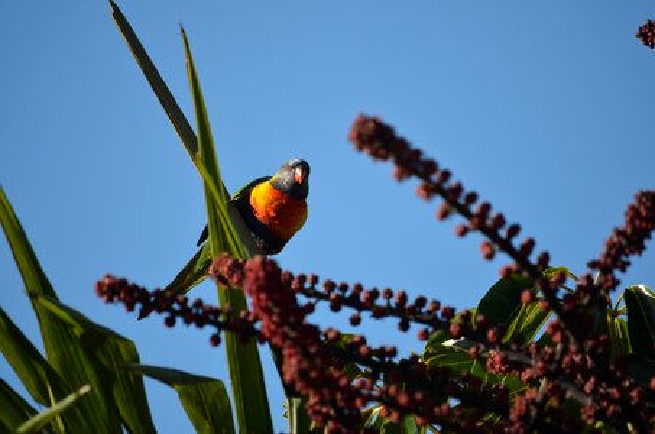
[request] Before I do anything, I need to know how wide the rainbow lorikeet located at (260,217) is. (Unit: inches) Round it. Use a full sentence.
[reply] To fit around the rainbow lorikeet located at (260,217), the fingers should spread 3 in.
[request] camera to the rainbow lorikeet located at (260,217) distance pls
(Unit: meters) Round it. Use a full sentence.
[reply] The distance from the camera to the rainbow lorikeet located at (260,217) is 1.18 m.
